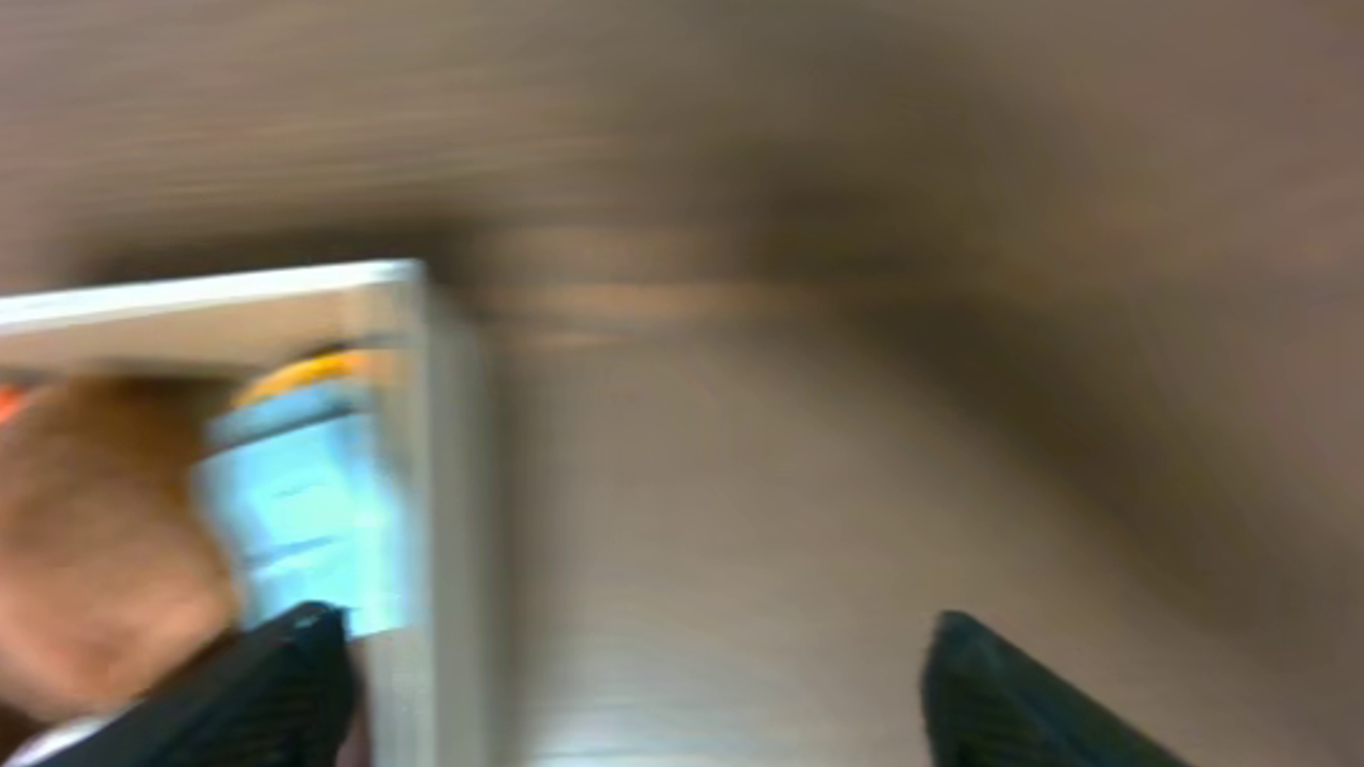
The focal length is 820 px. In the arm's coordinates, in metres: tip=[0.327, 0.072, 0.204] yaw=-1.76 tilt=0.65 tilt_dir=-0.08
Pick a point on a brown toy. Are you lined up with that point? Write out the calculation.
Brown toy: pixel (74, 575)
Where the gripper would land if lowered vertically: (678, 593)
Offset right in the image ~ -0.172 m
Offset up in the image ~ 0.007 m
Image right, in the arm's axes = (cos(yaw), sin(yaw)) = (cos(-1.76), sin(-1.76)) = (-0.188, -0.982)
Image up, in the arm's axes = (-sin(yaw), cos(yaw)) = (0.982, -0.188)
Move = offset right * image right + offset up * image up = -0.172 * (-0.188, -0.982) + 0.007 * (0.982, -0.188) = (0.039, 0.168) m
Goal = tip + move = (0.327, 0.072) + (0.039, 0.168) = (0.366, 0.240) m
Length of the move = sqrt(0.039**2 + 0.168**2) = 0.172 m
Lined up (within 0.02 m)? 0.172 >= 0.02, so no
